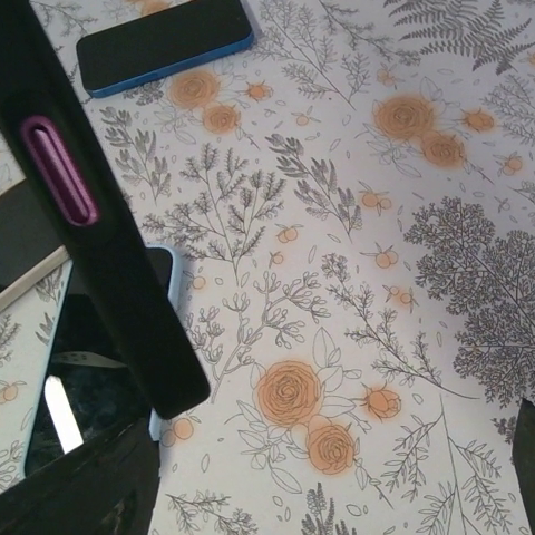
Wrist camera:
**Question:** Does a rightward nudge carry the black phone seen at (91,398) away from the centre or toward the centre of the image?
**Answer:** toward the centre

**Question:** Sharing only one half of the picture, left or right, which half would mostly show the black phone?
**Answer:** left

